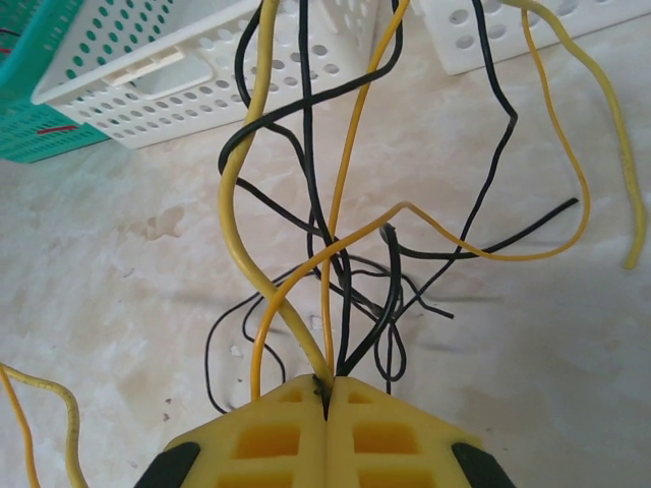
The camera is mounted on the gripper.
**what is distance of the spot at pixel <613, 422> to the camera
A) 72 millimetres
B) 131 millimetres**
B

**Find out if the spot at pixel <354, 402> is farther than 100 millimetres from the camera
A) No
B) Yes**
A

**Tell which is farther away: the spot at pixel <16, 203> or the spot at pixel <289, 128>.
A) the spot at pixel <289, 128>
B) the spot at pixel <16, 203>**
B

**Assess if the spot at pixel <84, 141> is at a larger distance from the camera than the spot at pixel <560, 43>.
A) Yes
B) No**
A

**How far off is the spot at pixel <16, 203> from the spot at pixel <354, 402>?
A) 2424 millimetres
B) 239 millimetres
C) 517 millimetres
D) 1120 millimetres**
C

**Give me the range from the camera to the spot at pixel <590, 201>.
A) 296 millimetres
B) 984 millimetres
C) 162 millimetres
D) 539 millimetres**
C

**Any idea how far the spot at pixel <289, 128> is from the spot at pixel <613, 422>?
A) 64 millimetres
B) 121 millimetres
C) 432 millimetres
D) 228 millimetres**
D

